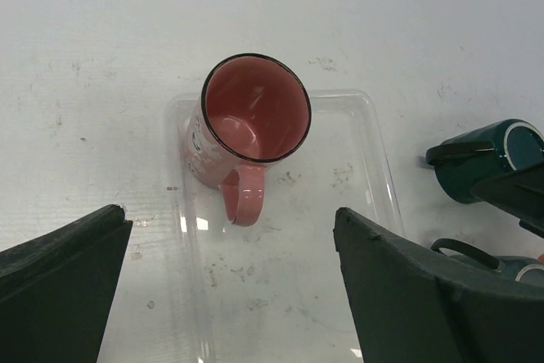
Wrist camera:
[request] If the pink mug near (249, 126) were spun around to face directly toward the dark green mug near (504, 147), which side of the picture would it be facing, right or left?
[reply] right
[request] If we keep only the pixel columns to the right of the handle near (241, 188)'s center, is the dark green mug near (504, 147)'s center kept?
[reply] yes
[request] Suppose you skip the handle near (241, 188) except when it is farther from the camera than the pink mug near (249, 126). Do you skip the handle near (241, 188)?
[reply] yes
